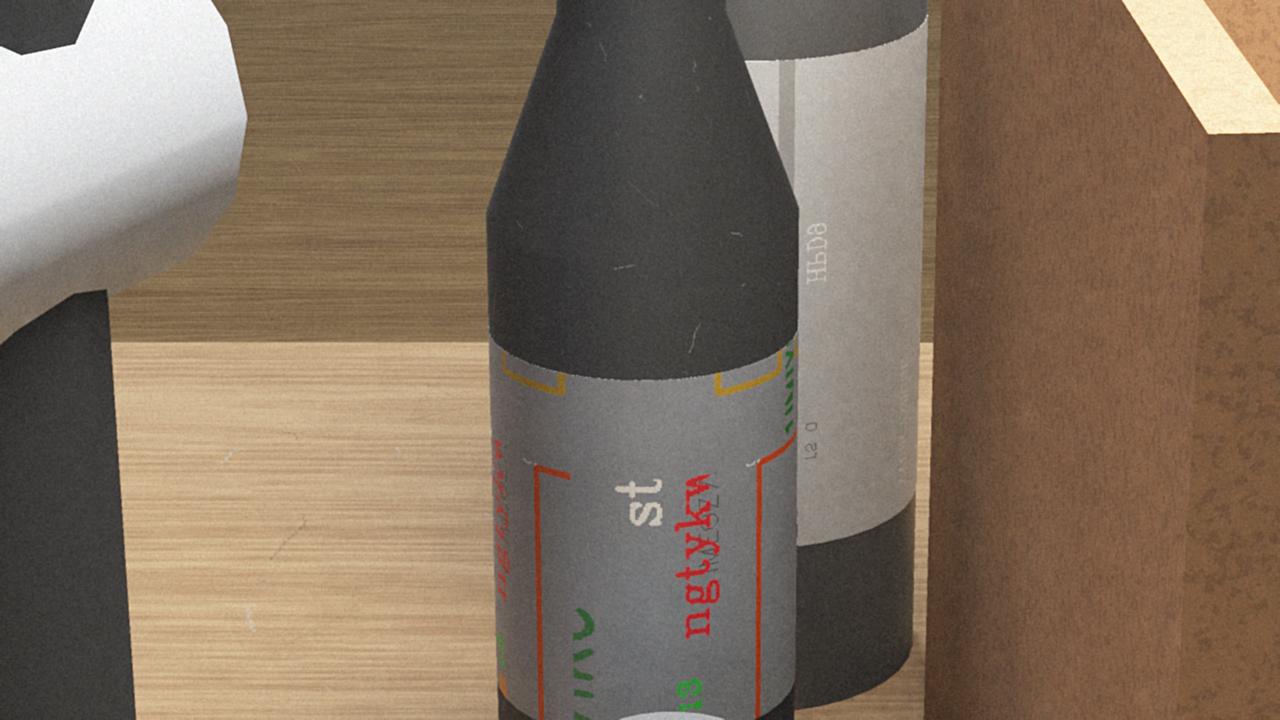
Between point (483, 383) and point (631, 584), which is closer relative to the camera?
point (631, 584)

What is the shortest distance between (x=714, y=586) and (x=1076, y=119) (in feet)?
0.515

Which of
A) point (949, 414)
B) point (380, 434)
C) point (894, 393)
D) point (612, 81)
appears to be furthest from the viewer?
point (380, 434)

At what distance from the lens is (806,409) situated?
0.749 metres

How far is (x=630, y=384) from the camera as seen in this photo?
25.56 inches

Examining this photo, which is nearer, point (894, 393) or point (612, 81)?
point (612, 81)

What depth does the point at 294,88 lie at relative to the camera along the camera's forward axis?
3890 millimetres

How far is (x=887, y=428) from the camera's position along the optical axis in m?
0.764

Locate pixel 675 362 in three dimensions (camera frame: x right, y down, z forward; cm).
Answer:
(0.7, 0.0, 64.8)

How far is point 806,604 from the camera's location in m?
0.766

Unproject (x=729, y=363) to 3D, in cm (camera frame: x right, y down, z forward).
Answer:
(1.7, 0.1, 65.3)

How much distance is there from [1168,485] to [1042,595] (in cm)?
11.7

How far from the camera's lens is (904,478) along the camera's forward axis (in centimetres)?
77.6

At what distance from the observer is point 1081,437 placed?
54.6 centimetres

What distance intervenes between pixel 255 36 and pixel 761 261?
11.432 ft

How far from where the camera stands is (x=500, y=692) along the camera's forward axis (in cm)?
69.8

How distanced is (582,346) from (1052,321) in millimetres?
109

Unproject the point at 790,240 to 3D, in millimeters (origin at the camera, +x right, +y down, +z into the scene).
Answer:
(28, -23, 659)

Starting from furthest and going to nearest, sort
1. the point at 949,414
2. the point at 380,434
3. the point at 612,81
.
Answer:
the point at 380,434 → the point at 949,414 → the point at 612,81

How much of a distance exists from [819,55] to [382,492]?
0.719 feet

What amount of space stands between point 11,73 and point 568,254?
0.549 feet

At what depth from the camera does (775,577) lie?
679 mm

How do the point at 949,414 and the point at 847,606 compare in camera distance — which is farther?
the point at 847,606
